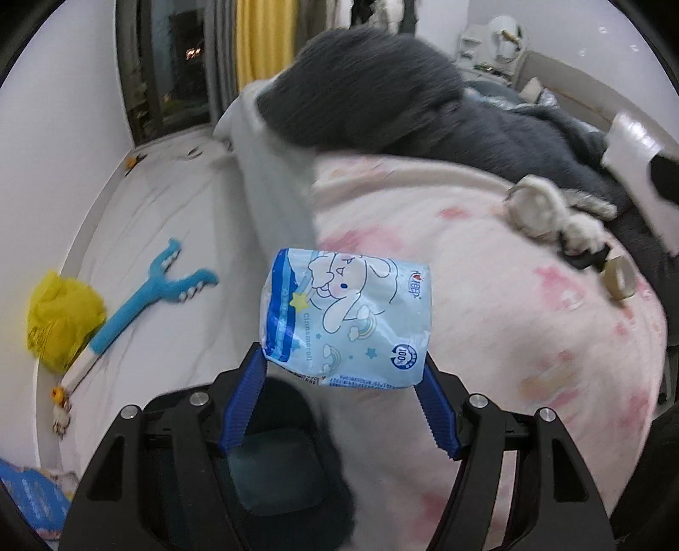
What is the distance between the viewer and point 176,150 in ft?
4.593

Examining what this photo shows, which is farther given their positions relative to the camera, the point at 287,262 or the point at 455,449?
the point at 287,262

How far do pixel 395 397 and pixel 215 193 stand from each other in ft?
3.713

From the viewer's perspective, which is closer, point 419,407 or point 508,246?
point 419,407

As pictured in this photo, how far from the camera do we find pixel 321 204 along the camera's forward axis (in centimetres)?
21.3

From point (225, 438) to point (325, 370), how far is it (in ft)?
0.171

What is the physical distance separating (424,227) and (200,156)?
62.75 inches

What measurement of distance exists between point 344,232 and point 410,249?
0.173 ft

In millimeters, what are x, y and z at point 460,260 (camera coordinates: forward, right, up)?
(158, 80, 13)

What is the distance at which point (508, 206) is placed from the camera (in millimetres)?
212

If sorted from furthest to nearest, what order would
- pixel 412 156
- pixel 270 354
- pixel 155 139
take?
1. pixel 155 139
2. pixel 412 156
3. pixel 270 354

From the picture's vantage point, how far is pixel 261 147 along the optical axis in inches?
15.89

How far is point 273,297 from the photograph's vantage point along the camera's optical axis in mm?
114

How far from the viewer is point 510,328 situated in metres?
0.124

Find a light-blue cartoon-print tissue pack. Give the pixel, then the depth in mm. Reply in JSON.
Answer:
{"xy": [348, 322], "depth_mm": 106}

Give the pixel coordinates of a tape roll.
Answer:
[621, 278]

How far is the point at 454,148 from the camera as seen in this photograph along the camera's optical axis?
0.771 feet

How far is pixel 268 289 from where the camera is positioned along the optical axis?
11.7 cm

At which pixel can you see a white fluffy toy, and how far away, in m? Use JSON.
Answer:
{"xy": [539, 208], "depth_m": 0.185}

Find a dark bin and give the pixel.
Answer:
(271, 457)

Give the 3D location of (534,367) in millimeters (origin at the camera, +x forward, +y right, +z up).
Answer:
(108, 109, -48)
